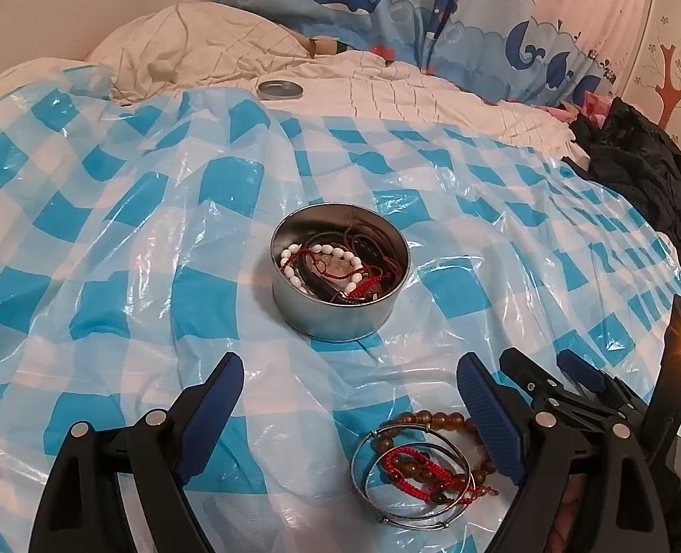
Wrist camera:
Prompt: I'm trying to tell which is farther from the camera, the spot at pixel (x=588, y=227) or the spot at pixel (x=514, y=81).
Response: spot at pixel (x=514, y=81)

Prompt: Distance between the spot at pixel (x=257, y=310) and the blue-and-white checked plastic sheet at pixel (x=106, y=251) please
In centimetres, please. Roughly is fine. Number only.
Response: 14

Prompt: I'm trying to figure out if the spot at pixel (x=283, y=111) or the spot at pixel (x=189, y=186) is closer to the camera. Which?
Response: spot at pixel (x=189, y=186)

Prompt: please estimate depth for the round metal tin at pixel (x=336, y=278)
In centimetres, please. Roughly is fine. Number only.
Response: 24

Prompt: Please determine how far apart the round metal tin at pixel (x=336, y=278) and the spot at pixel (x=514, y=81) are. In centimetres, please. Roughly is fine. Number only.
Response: 111

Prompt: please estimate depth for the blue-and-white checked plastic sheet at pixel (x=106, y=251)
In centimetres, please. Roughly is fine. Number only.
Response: 19

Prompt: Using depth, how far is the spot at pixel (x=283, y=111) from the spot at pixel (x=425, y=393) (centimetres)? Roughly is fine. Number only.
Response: 47

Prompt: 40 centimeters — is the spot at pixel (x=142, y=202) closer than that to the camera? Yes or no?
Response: yes

